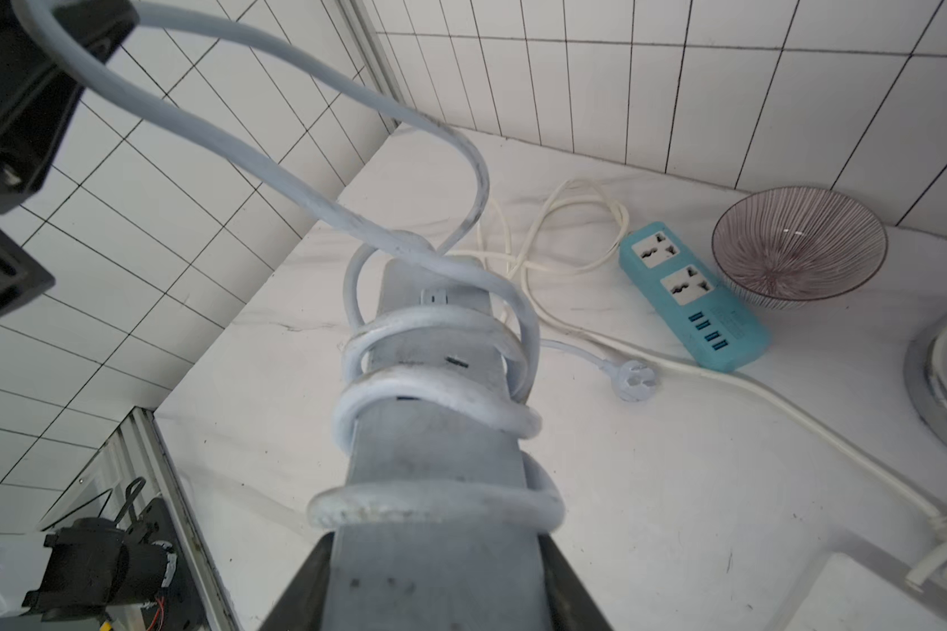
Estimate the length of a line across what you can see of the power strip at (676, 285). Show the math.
Real size ≈ 16.1 cm
Opposite edges: (630, 234), (747, 363)
Size in the image = √((747 − 630)² + (363 − 234)²) = 174 px
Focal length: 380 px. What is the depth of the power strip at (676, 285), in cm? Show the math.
Distance from the camera = focal length × real size ÷ size in the image = 380 × 16.1 ÷ 174 = 35.2 cm
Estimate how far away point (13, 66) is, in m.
0.111
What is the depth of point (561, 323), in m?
0.433
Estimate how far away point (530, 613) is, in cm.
7.1
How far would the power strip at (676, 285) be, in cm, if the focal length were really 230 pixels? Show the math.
Distance from the camera = focal length × real size ÷ size in the image = 230 × 16.1 ÷ 174 = 21.3 cm
